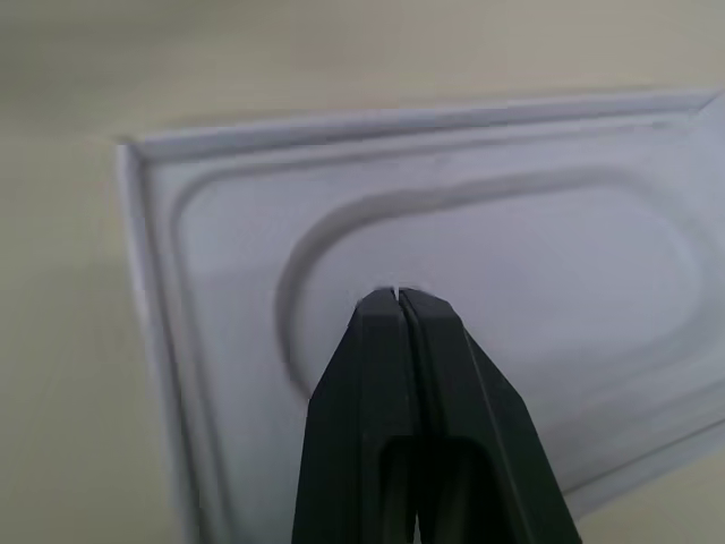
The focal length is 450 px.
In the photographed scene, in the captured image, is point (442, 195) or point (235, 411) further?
point (442, 195)

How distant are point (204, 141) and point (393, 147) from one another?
0.160 ft

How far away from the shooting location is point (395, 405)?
62mm

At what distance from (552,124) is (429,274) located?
72 mm

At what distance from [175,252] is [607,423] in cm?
10.7

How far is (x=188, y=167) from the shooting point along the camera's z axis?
10.5 cm

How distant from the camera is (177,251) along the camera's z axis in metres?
0.097

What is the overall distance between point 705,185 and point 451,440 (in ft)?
0.480

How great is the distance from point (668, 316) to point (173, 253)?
5.21 inches

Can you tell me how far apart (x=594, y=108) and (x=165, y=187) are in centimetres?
13.6

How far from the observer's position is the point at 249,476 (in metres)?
0.082

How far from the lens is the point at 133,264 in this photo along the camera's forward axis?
9.6 centimetres

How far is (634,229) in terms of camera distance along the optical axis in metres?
0.136

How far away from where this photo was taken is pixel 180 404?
0.277 feet

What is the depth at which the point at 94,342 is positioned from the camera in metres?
0.091

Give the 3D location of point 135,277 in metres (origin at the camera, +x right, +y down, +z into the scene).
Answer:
(-0.047, 0.001, 0.094)

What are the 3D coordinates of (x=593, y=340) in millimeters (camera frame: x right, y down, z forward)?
(61, 18, 115)

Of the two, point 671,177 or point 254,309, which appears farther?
point 671,177

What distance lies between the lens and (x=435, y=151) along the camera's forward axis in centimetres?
12.5

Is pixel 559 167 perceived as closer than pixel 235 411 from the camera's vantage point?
No

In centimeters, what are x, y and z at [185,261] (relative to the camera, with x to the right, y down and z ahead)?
(-3.7, -0.2, 9.7)
